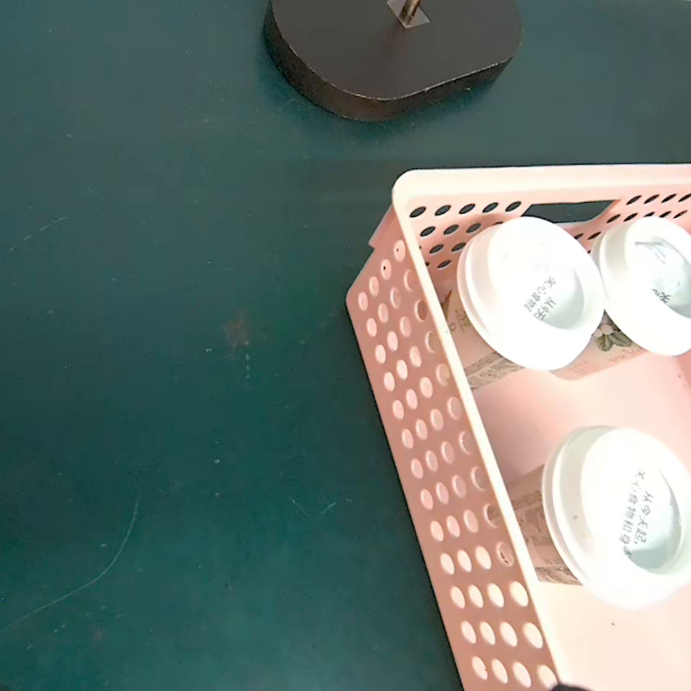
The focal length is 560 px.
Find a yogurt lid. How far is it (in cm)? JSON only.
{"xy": [663, 282], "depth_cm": 28.8}
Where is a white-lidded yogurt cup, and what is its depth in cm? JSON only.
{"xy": [613, 525], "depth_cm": 23.5}
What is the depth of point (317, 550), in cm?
27.1
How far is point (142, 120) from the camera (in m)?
0.324
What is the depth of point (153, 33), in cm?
34.7
